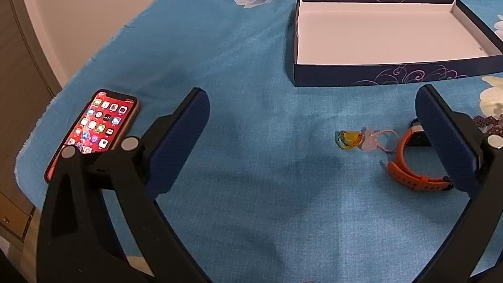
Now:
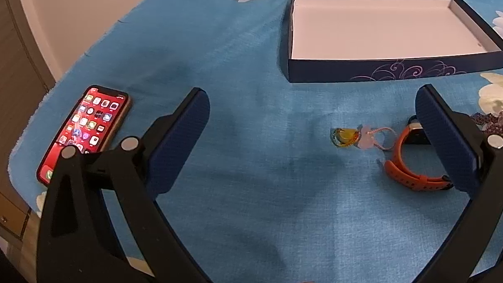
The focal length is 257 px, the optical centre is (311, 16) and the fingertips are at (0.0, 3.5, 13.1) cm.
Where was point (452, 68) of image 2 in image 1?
[453, 72]
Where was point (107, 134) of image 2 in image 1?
[116, 137]
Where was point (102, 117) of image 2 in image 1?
[111, 120]
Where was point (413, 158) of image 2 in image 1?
[415, 159]
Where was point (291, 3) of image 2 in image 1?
[296, 8]
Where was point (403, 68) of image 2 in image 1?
[405, 73]
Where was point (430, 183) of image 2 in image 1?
[431, 183]
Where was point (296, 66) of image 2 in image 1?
[302, 71]
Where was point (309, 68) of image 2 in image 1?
[314, 72]
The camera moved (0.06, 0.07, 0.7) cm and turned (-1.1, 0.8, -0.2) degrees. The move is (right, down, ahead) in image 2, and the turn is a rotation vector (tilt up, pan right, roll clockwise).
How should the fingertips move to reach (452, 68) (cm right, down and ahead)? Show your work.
In image 1: (453, 72)
Lens distortion: too large to triangulate
Depth ≈ 26.7 cm
Right of the camera ≈ 16.6 cm
Down from the camera ≈ 6.2 cm
From the fingertips = (right, down, depth) - fingertips = (16.6, 6.2, 26.7) - (0.0, 3.5, 13.1) = (16.6, 2.7, 13.6) cm
Between the fingers? no
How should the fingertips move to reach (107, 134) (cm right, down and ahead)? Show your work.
In image 1: (116, 137)
Lens distortion: too large to triangulate
Depth ≈ 16.5 cm
Right of the camera ≈ -19.4 cm
Down from the camera ≈ 11.2 cm
From the fingertips = (right, down, depth) - fingertips = (-19.4, 11.2, 16.5) - (0.0, 3.5, 13.1) = (-19.4, 7.7, 3.4) cm
Between the fingers? no
